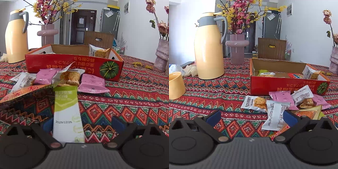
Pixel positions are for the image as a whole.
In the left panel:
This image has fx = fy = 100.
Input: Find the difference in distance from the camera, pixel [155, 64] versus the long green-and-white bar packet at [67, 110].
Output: 45 cm
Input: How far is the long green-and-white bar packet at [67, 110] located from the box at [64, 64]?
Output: 18 cm
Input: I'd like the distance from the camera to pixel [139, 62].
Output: 50 cm
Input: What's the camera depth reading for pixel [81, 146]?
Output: 5 cm
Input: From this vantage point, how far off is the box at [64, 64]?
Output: 28 cm
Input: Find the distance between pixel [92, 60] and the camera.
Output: 27 cm
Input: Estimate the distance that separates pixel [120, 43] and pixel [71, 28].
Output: 302 cm
